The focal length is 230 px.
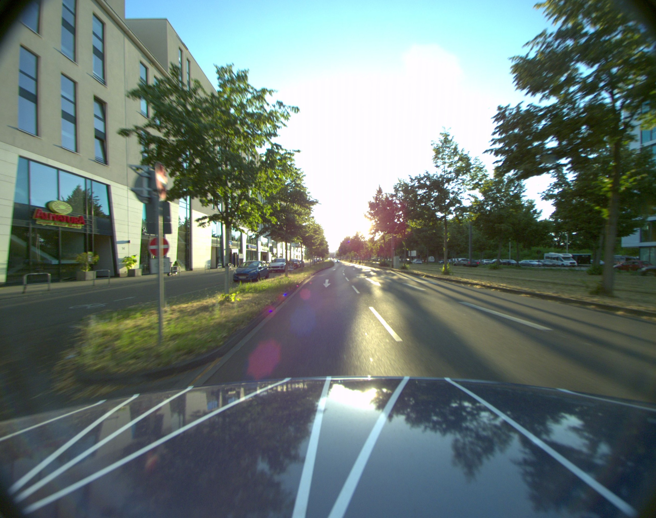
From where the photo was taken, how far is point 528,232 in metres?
34.2

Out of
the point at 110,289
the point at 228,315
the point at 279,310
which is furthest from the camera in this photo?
the point at 110,289

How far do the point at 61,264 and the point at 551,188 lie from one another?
35.1m

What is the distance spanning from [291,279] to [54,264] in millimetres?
13995

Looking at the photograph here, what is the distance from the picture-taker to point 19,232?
14460mm

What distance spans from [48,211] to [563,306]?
24.8 m

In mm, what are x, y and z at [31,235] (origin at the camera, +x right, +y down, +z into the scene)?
(-16306, -1428, 12598)

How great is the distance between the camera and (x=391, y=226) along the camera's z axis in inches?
1031

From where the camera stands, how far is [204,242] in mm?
29553

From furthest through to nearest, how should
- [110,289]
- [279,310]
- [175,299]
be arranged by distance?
[110,289]
[175,299]
[279,310]

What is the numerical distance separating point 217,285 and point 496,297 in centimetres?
1466

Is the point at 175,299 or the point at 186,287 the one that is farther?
the point at 186,287

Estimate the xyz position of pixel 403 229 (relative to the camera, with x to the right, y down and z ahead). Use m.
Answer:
(8.20, -3.53, 25.35)

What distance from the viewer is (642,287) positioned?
1114 cm

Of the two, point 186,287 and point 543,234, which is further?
point 543,234

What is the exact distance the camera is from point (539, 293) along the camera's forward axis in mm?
8848

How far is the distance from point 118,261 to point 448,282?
2374 cm

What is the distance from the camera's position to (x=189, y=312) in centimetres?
671

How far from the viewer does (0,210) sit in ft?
37.2

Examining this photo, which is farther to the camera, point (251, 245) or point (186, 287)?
point (251, 245)

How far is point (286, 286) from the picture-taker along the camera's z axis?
11.0 meters

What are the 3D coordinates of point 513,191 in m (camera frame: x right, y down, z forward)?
(20.82, -7.87, 26.06)

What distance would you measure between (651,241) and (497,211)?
2664 centimetres
